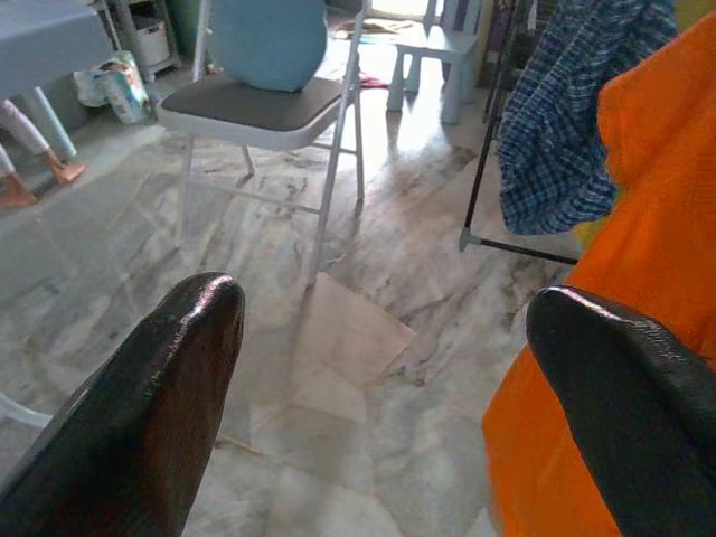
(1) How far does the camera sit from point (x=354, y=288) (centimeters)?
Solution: around 119 centimeters
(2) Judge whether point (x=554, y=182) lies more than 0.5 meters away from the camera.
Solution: yes
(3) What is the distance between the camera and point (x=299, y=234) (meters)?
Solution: around 1.33 meters
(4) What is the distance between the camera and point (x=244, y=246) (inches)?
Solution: around 50 inches
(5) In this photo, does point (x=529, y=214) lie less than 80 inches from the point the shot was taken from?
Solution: yes
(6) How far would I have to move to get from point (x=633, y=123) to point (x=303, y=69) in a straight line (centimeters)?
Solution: around 83 centimeters
